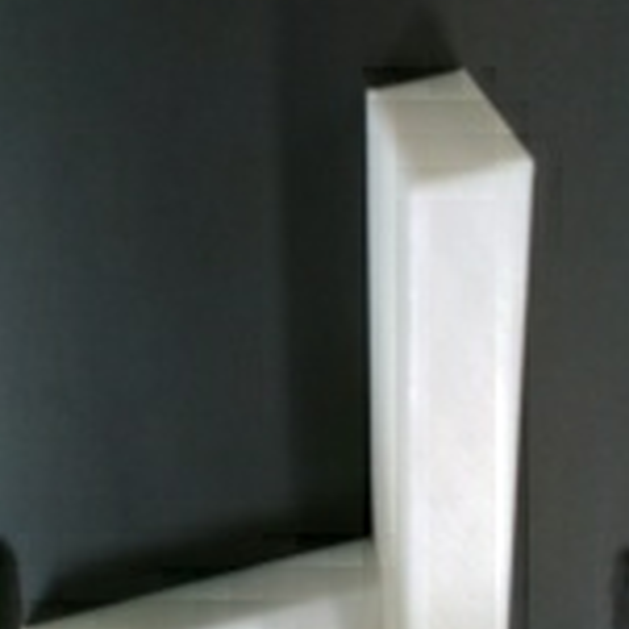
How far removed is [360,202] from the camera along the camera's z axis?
142mm

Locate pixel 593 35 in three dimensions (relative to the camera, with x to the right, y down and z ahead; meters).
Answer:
(0.058, -0.033, 0.142)

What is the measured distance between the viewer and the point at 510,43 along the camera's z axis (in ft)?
0.456

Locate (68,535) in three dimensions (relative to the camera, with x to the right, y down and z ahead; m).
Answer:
(-0.057, 0.029, 0.152)

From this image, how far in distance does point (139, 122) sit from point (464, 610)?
85 millimetres

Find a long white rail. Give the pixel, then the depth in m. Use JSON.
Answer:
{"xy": [451, 385], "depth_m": 0.121}

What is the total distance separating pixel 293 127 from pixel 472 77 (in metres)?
0.038

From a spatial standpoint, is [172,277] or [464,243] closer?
[464,243]

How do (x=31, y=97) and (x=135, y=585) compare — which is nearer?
(x=31, y=97)

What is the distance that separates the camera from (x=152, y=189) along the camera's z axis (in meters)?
0.133

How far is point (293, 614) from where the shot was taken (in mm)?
155

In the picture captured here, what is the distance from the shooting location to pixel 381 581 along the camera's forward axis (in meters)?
0.160

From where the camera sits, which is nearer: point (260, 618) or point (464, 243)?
point (464, 243)

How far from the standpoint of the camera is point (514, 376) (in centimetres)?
12.3

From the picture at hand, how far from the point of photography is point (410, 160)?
115 millimetres

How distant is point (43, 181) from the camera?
0.129 m

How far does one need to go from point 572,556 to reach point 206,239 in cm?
11.0

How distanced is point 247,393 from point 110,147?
1.74 inches
